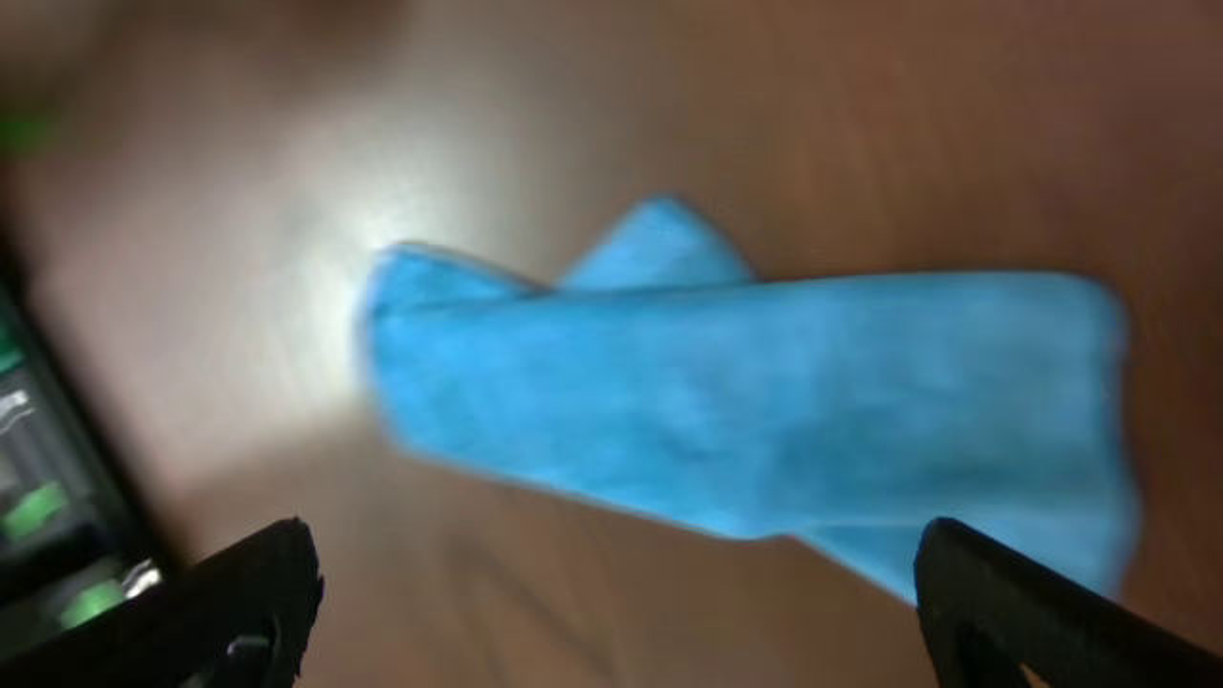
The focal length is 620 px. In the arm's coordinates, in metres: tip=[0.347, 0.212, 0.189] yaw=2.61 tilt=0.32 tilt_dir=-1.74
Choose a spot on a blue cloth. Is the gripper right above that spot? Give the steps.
Blue cloth: pixel (826, 411)
Going straight down, the gripper lands at: (657, 361)
Gap right in the image ~ 0.078 m
Gap up in the image ~ -0.022 m
Image right, in the arm's axes = (cos(yaw), sin(yaw)) = (cos(2.61), sin(2.61)) = (-0.862, 0.507)
Image up, in the arm's axes = (-sin(yaw), cos(yaw)) = (-0.507, -0.862)
Move = gap right * image right + gap up * image up = 0.078 * (-0.862, 0.507) + (-0.022) * (-0.507, -0.862) = (-0.056, 0.059) m
Goal = tip + move = (0.347, 0.212) + (-0.056, 0.059) = (0.291, 0.271) m
Distance to move = sqrt((-0.056)**2 + 0.059**2) = 0.081 m
Lined up (within 0.02 m)? 0.081 >= 0.02, so no
